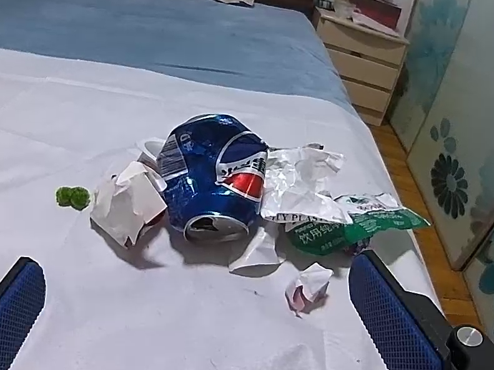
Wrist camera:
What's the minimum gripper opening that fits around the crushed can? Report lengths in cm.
8.9
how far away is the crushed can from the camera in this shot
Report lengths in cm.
33.0
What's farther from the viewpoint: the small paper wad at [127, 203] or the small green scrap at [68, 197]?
small green scrap
